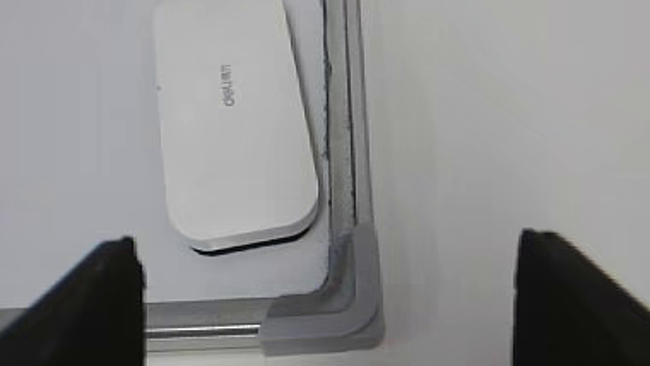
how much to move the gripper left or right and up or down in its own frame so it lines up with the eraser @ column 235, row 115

35 millimeters to the left, 80 millimeters down.

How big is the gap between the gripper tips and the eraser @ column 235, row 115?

255 millimeters.

